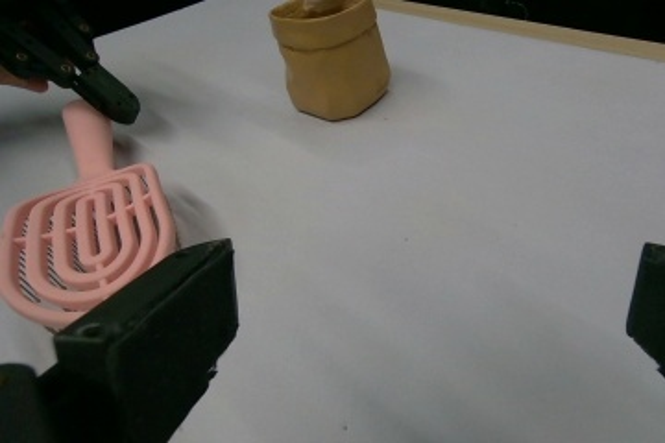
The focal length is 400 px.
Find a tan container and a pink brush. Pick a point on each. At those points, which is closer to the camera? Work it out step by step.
Tan container: at (329, 43), depth ≈ 27.0 cm
Pink brush: at (87, 235), depth ≈ 19.7 cm
Depths: 19.7 < 27.0
Closer to the camera: pink brush
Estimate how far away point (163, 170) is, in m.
0.291
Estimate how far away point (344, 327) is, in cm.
18.7
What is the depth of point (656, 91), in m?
0.304
